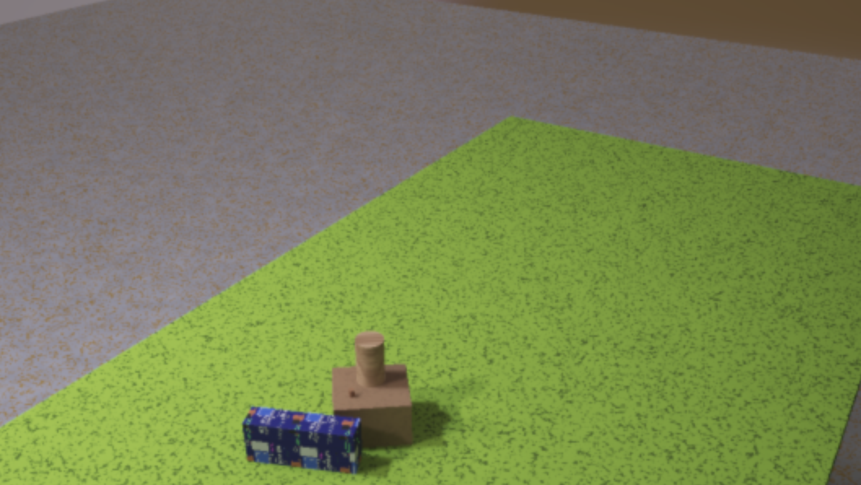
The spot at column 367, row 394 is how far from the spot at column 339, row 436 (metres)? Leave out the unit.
0.067
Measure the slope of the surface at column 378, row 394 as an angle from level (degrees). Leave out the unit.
2
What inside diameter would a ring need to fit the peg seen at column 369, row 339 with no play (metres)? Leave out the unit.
0.031
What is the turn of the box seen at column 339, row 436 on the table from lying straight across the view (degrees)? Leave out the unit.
10
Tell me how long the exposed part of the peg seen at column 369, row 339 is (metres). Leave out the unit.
0.052
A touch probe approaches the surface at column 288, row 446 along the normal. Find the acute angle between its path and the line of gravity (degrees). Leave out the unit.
90
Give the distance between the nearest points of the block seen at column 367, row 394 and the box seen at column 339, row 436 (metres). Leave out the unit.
0.005
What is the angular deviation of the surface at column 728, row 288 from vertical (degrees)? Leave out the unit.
90
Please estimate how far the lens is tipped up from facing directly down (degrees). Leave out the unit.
63
